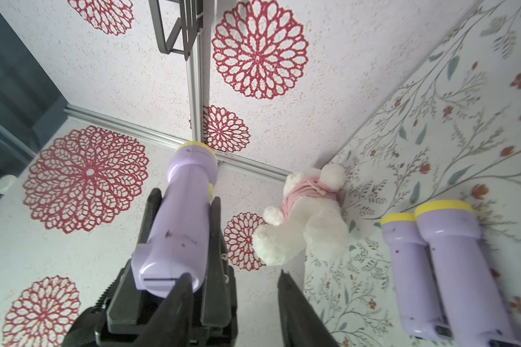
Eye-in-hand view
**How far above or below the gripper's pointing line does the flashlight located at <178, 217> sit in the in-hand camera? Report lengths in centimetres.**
1.0cm up

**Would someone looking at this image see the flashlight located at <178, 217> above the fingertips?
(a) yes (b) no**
(a)

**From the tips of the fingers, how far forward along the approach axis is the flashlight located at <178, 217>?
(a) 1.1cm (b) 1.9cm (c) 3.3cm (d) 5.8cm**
(c)

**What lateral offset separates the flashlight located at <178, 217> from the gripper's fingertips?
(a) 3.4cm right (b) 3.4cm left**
(b)

